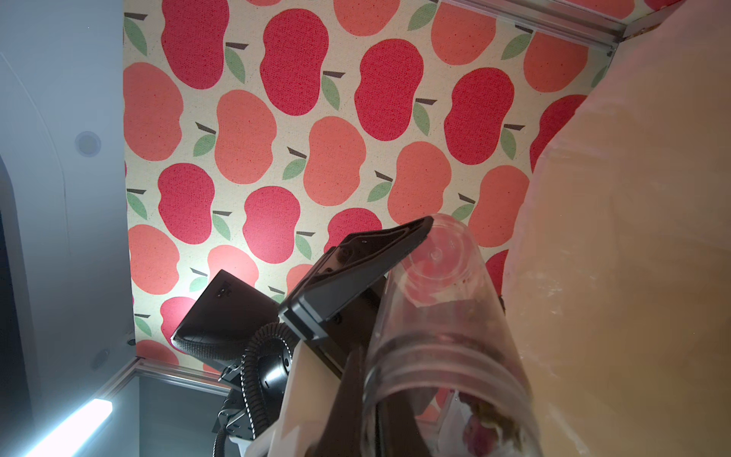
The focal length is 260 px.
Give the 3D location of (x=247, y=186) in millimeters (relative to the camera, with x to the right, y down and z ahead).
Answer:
(-281, -75, 597)

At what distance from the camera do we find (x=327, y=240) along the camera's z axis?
0.63 metres

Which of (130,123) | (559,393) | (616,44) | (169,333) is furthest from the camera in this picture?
(169,333)

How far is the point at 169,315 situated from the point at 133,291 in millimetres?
109

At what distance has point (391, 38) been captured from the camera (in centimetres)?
50.8

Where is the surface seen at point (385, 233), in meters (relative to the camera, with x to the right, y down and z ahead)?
(0.010, 0.006, 0.136)

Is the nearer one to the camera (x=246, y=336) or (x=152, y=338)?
(x=246, y=336)

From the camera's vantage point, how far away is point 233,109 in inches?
21.69

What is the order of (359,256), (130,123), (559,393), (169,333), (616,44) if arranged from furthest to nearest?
(169,333), (130,123), (616,44), (559,393), (359,256)

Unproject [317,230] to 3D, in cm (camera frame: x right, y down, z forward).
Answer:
(-12.1, 2.2, 62.5)

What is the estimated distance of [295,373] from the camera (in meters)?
0.12

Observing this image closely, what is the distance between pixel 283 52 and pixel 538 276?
0.57m

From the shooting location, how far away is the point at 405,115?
1.792 feet

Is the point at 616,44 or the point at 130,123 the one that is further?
the point at 130,123

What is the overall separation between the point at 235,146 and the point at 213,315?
498 mm

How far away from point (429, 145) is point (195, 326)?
1.701 ft

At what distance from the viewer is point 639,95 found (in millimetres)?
128

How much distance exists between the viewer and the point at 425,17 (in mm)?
496

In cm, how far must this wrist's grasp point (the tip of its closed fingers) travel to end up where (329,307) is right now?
2.9

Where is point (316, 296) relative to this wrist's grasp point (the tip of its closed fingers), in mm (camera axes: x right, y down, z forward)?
(-23, -20, 17)

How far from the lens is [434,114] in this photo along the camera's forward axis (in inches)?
21.40

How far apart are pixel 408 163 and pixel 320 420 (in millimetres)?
516

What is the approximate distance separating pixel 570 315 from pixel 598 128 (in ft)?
0.35

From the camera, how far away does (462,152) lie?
56.5 centimetres

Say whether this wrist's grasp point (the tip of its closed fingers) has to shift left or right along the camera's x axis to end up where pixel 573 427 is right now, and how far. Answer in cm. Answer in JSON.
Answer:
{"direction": "right", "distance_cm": 10.9}

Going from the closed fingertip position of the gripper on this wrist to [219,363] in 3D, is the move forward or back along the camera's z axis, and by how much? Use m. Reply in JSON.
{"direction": "forward", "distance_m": 0.067}

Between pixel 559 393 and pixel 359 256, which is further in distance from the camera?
pixel 559 393
